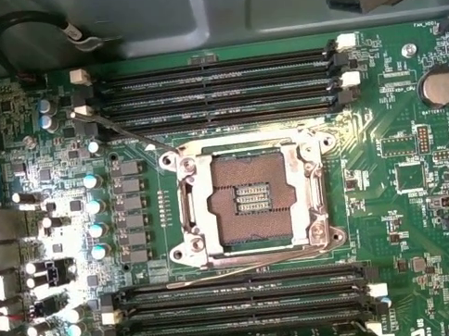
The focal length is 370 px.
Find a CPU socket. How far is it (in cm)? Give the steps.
Position in the image: (252, 192)
Edges: (179, 207), (323, 190)
Span in pixels = √((323 − 179)² + (207 − 190)²) = 145 px
Actual span ≈ 8.3 cm
Depth = focal length × actual span ÷ span in pixels = 370 × 8.3 ÷ 145 = 21.2 cm
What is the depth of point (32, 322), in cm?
22.2
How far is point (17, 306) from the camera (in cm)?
21.7
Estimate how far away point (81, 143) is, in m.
0.220
